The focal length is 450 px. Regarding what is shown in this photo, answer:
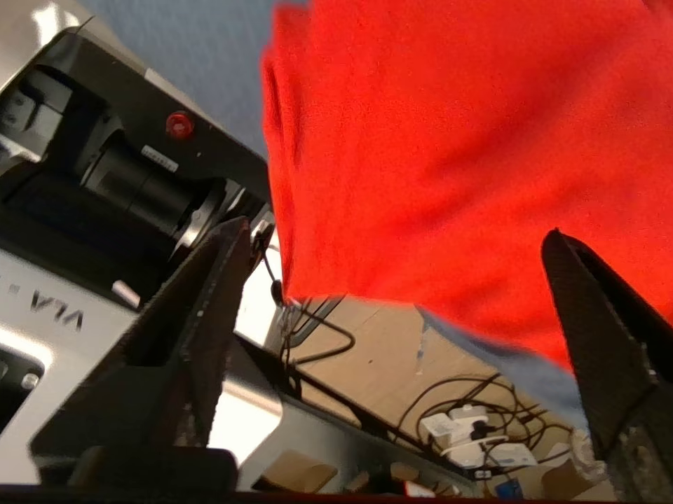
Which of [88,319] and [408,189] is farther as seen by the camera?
[88,319]

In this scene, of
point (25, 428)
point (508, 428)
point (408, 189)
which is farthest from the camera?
point (508, 428)

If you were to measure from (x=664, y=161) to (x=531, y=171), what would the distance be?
3.4cm

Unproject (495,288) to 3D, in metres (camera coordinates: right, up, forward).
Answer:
(0.060, -0.013, 0.166)

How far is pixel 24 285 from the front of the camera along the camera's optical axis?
0.952 feet

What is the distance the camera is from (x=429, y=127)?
12.6 centimetres

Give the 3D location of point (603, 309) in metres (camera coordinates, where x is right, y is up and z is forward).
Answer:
(0.056, -0.012, 0.090)

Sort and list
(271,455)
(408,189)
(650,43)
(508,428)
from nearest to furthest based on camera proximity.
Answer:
1. (650,43)
2. (408,189)
3. (271,455)
4. (508,428)

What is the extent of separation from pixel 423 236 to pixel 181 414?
0.339ft

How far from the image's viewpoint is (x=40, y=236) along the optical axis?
12.90 inches

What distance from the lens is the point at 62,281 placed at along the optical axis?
1.011 feet

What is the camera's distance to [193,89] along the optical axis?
0.640 ft

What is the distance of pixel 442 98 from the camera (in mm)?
119

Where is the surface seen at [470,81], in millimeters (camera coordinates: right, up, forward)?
(35, 45, 115)

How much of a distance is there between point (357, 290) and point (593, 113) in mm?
111

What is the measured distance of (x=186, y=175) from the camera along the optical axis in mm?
561

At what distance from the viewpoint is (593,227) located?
0.13 meters

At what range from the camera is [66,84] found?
1.759 feet

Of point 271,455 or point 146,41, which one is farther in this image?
point 271,455

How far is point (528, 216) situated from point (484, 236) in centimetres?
1.6

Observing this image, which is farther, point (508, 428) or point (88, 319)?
point (508, 428)

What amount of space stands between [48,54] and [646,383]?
60.2 centimetres

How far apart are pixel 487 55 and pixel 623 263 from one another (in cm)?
7.8
